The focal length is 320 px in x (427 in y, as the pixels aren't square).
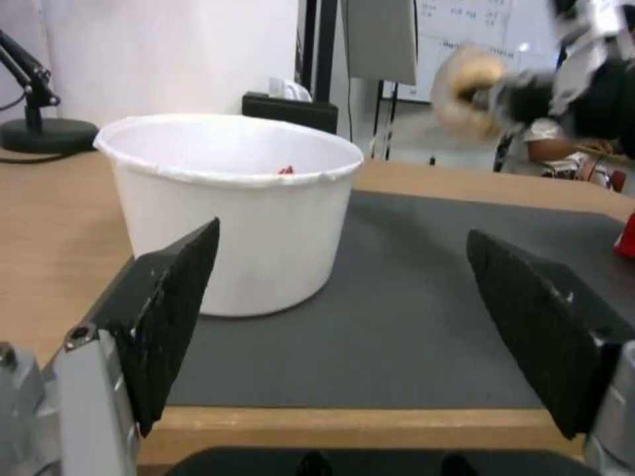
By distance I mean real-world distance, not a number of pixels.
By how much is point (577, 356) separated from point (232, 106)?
79.2cm

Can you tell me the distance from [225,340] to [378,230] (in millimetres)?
266

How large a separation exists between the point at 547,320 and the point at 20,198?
54.1 cm

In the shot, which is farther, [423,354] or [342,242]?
[342,242]

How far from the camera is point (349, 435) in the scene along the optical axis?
21.2 centimetres

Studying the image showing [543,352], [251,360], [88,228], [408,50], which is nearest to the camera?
[543,352]

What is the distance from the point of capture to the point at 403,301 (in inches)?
12.58

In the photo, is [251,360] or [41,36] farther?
[41,36]

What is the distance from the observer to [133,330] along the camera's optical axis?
7.6 cm

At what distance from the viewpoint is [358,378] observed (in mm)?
235

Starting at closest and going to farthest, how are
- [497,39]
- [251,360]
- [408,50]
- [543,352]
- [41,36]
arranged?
[543,352] → [251,360] → [41,36] → [408,50] → [497,39]

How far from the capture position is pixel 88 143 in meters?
0.58

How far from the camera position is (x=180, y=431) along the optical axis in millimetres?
198

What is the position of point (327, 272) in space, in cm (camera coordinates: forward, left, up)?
(30.9, -1.0, -2.3)

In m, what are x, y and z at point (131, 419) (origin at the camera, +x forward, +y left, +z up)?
(0.080, 0.047, -0.034)

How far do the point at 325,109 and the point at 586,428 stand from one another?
25.61 inches

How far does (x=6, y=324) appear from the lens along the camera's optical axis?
233mm

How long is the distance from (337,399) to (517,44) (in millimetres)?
3387

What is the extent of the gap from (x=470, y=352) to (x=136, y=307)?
0.875ft

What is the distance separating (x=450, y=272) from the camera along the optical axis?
14.89 inches

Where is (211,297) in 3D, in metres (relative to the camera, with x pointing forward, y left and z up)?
(0.256, 0.085, -0.035)

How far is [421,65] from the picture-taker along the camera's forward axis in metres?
2.75

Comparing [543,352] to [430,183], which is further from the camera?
[430,183]
